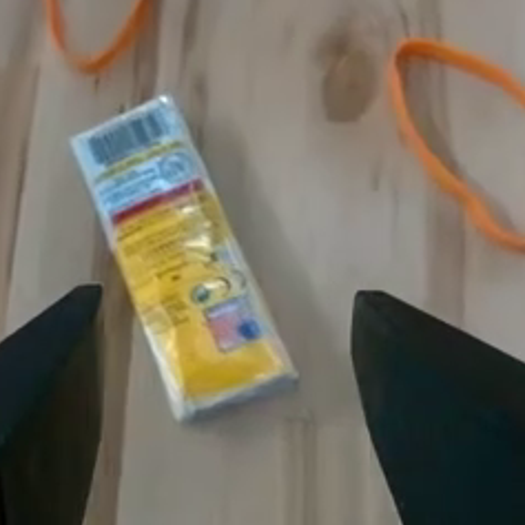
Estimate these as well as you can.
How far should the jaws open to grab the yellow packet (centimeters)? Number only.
3.4
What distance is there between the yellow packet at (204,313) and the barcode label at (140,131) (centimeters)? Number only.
6.2
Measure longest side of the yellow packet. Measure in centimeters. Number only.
9.5
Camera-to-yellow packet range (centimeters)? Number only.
20.8
